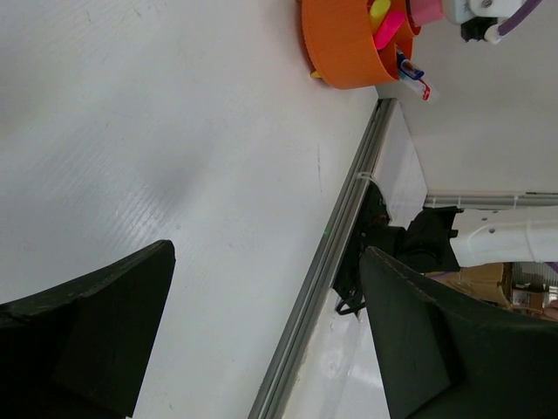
- please estimate depth for the metal rail at <336, 236>
- about 50.5 cm
- please estimate depth for the cup at <344, 48>
- about 37.1 cm
- please estimate depth for the surface at <128, 123>
- about 24.8 cm
- please estimate depth for the surface at <507, 171>
- about 68.6 cm
- please estimate depth for the surface at <158, 23>
- about 26.3 cm
